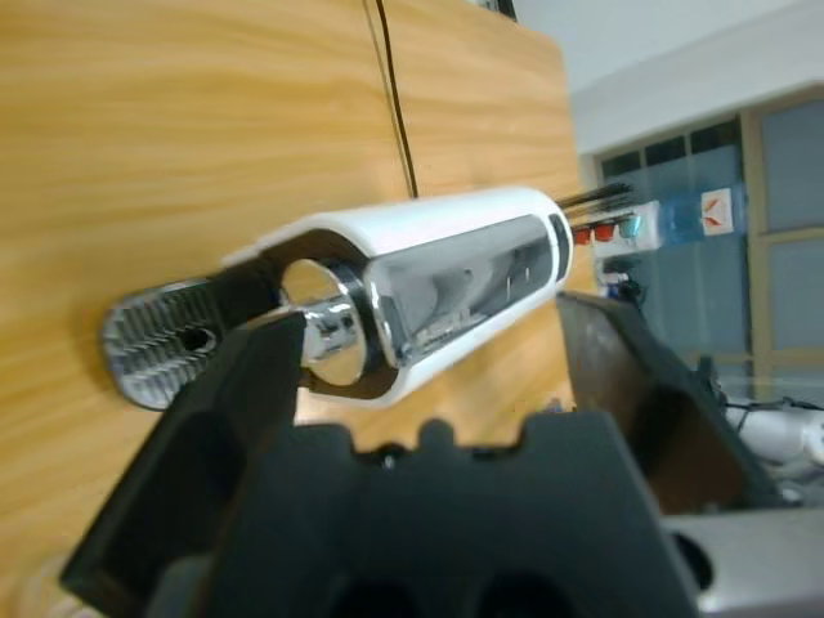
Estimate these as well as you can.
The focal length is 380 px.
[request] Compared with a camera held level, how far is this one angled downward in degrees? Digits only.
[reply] 44
